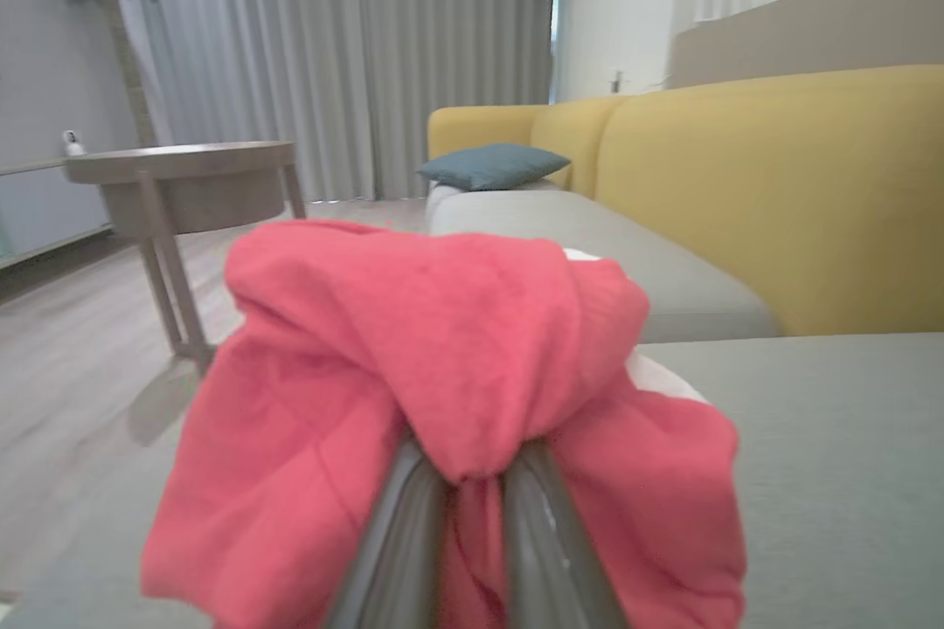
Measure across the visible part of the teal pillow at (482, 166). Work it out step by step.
Actual span ≈ 62.4 cm
Opposite edges: (419, 169), (566, 164)
Apparent span = √((566 − 419)² + (169 − 164)²) = 147 px
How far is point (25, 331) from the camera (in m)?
1.416
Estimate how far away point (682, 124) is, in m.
1.009
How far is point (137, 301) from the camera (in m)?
1.646
